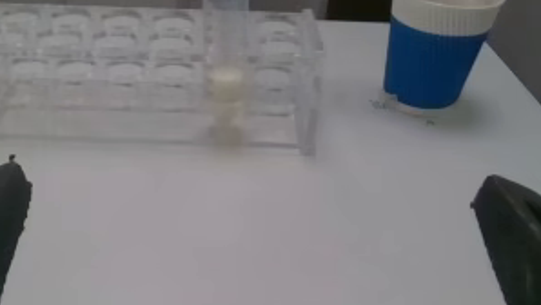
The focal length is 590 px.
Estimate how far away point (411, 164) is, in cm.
40.5
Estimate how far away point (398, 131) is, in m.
0.436
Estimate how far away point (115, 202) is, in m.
0.366
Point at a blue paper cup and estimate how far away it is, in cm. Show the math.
Pixel: (447, 11)
Edges: (388, 37), (480, 47)
Apparent size = √((480 − 388)² + (47 − 37)²) = 93 px
Actual size ≈ 6.4 cm
Distance from the camera = focal length × actual size ÷ apparent size = 590 × 6.4 ÷ 93 = 40.6 cm
